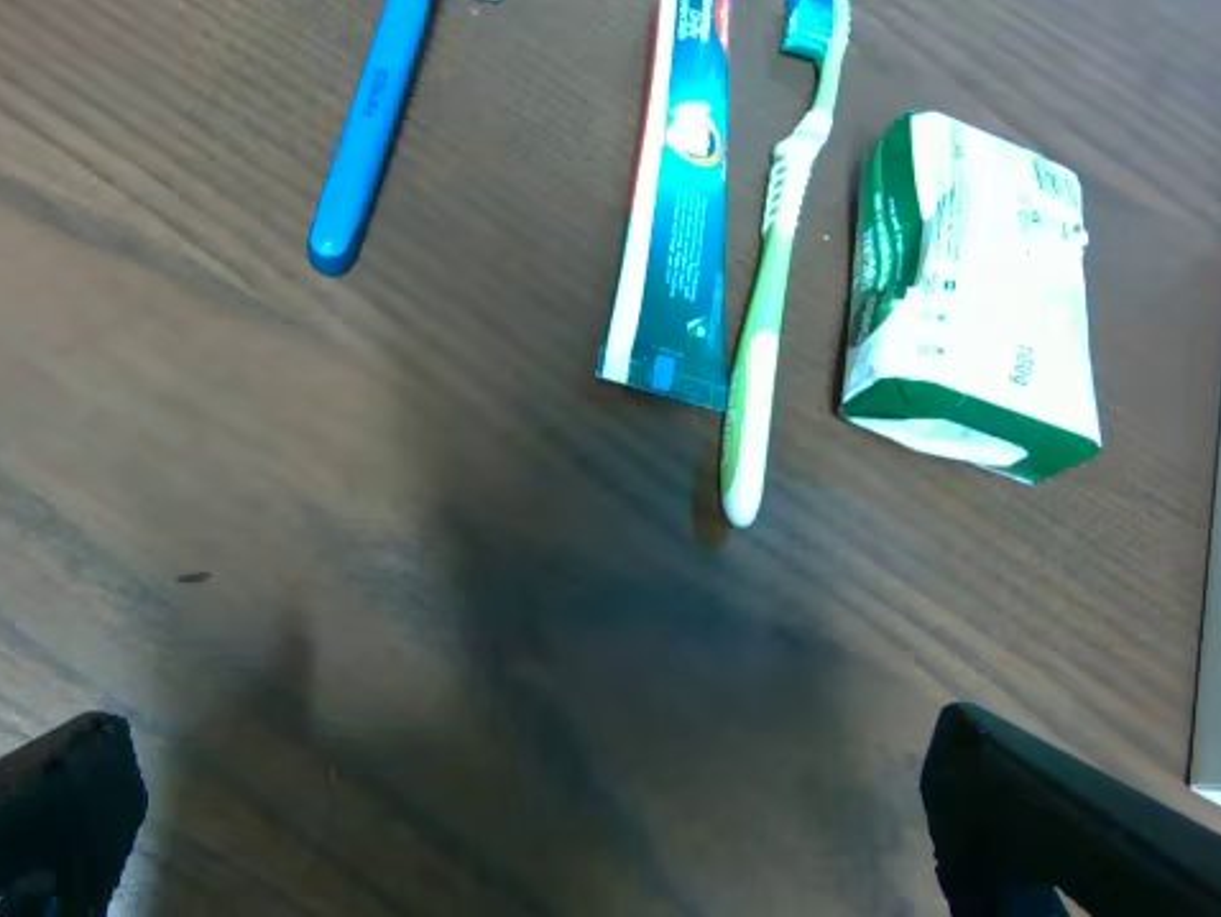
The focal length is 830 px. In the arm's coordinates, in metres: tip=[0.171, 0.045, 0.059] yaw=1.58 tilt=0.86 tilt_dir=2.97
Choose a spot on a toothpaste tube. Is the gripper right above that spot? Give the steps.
Toothpaste tube: at (667, 333)
Where the gripper would land: (428, 770)
Offset right in the image ≈ 0.052 m
Offset up in the image ≈ 0.100 m
Image right, in the arm's axes = (cos(yaw), sin(yaw)) = (cos(1.58), sin(1.58)) = (-0.009, 1.000)
Image up, in the arm's axes = (-sin(yaw), cos(yaw)) = (-1.000, -0.009)
Move = offset right × image right + offset up × image up = 0.052 × (-0.009, 1.000) + 0.100 × (-1.000, -0.009) = (-0.100, 0.051) m
Goal = tip + move = (0.171, 0.045) + (-0.100, 0.051) = (0.071, 0.096) m
Distance to move = √((-0.100)² + 0.051²) = 0.112 m
Lined up (within 0.02 m)? 0.112 ≥ 0.02, so no
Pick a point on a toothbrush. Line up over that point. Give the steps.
Toothbrush: at (747, 430)
Where the gripper would land: (428, 770)
Offset right in the image ≈ 0.069 m
Offset up in the image ≈ 0.075 m
Image right, in the arm's axes = (cos(yaw), sin(yaw)) = (cos(1.58), sin(1.58)) = (-0.009, 1.000)
Image up, in the arm's axes = (-sin(yaw), cos(yaw)) = (-1.000, -0.009)
Move = offset right × image right + offset up × image up = 0.069 × (-0.009, 1.000) + 0.075 × (-1.000, -0.009) = (-0.076, 0.068) m
Goal = tip + move = (0.171, 0.045) + (-0.076, 0.068) = (0.095, 0.113) m
Distance to move = √((-0.076)² + 0.068²) = 0.102 m
Lined up already (within 0.02 m)? 0.102 ≥ 0.02, so no
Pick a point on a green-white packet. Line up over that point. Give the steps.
Green-white packet: at (969, 384)
Where the gripper would land: (428, 770)
Offset right in the image ≈ 0.113 m
Offset up in the image ≈ 0.081 m
Image right, in the arm's axes = (cos(yaw), sin(yaw)) = (cos(1.58), sin(1.58)) = (-0.009, 1.000)
Image up, in the arm's axes = (-sin(yaw), cos(yaw)) = (-1.000, -0.009)
Move = offset right × image right + offset up × image up = 0.113 × (-0.009, 1.000) + 0.081 × (-1.000, -0.009) = (-0.082, 0.112) m
Goal = tip + move = (0.171, 0.045) + (-0.082, 0.112) = (0.089, 0.157) m
Distance to move = √((-0.082)² + 0.112²) = 0.139 m
Lined up already (within 0.02 m)? 0.139 ≥ 0.02, so no
